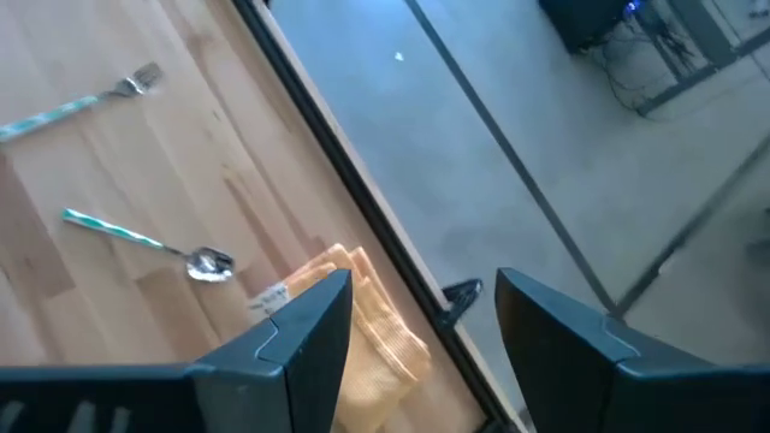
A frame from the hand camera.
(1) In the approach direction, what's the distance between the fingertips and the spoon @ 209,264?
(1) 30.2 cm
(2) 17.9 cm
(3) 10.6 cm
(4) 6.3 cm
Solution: 1
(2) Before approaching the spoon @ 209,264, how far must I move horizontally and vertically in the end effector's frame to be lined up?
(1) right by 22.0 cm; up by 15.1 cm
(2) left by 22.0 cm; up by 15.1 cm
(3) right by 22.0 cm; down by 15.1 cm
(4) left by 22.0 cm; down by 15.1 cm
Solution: 4
